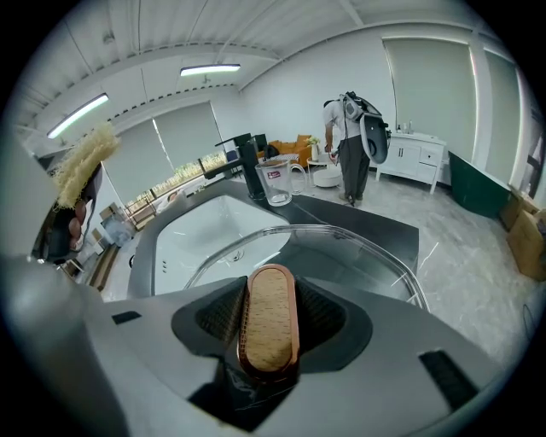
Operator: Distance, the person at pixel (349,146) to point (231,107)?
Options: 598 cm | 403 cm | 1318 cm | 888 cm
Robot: 403 cm
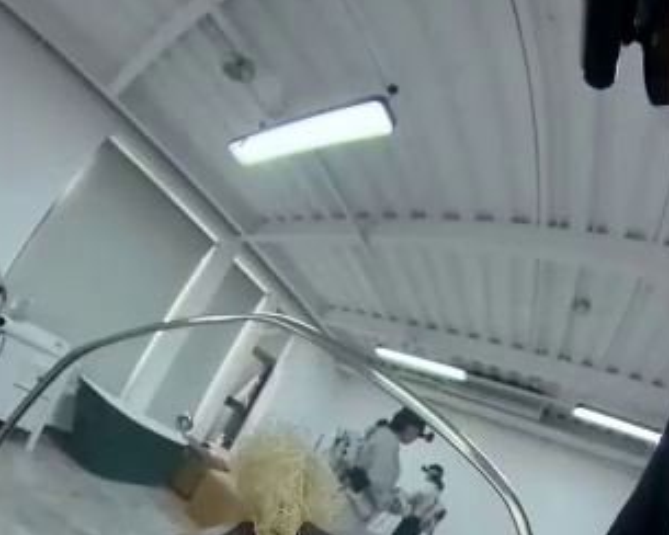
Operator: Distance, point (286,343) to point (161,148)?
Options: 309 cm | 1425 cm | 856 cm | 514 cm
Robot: 309 cm
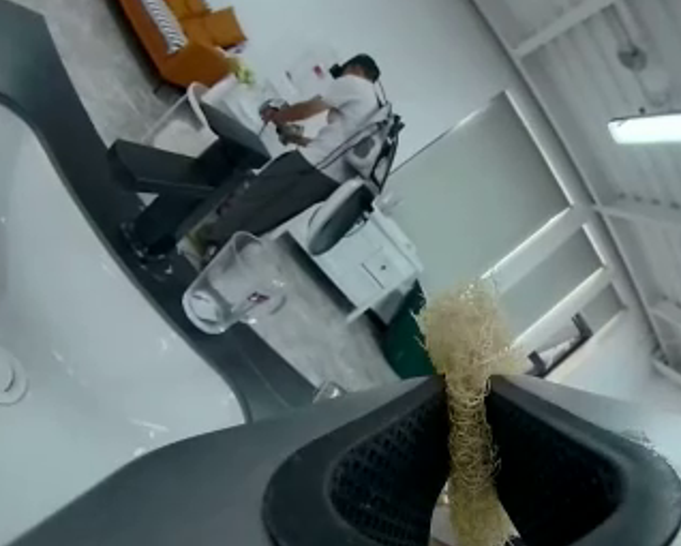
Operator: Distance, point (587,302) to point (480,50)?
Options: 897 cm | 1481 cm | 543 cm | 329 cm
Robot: 329 cm
